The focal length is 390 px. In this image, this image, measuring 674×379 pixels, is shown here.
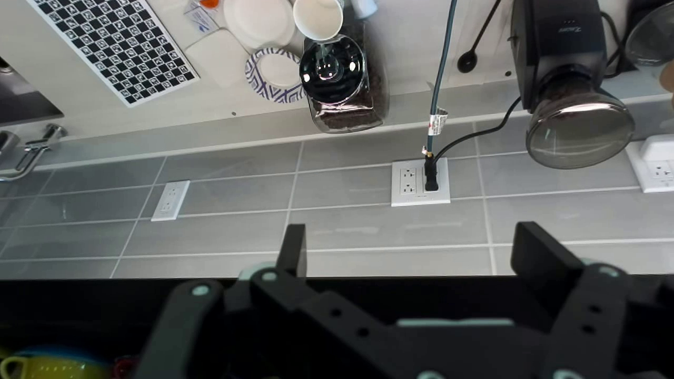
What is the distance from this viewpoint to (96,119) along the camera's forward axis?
1.133 meters

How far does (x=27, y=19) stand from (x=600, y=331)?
3.858 feet

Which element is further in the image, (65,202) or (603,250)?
(65,202)

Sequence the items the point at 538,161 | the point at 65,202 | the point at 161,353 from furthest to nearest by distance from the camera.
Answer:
the point at 65,202 > the point at 538,161 > the point at 161,353

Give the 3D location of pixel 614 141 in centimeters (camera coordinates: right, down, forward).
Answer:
(38.9, -7.2, 54.7)

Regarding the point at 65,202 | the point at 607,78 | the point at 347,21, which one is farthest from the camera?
the point at 65,202

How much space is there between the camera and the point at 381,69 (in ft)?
2.681

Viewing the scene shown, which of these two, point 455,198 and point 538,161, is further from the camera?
point 455,198

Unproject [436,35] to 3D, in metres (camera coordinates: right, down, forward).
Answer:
(0.205, -0.331, 0.814)

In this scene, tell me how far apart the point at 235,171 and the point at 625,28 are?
0.889 metres

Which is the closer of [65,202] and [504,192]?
[504,192]

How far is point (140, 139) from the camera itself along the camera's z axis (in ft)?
3.729

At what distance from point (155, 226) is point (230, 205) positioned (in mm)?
196

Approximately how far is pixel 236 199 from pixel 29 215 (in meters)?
0.653

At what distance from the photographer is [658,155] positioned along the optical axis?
673 millimetres

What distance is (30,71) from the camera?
3.305ft

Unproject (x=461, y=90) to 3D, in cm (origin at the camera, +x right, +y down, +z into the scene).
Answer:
(28.6, -23.9, 90.9)

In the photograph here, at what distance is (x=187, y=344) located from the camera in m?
0.087

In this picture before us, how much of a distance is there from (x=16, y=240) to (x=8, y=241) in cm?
2.8

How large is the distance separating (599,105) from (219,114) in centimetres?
87.6

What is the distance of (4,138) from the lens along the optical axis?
3.986ft

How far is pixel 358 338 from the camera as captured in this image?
0.271ft

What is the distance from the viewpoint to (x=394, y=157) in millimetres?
858
